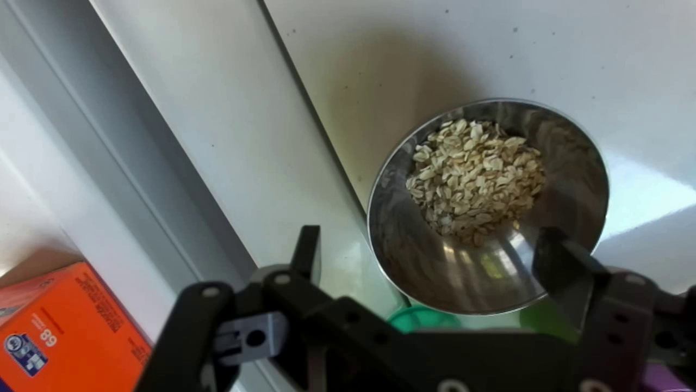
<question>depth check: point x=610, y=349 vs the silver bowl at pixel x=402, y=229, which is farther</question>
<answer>the silver bowl at pixel x=402, y=229</answer>
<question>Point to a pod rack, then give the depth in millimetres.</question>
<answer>I'd need a view that shows the pod rack, and this one doesn't.</answer>
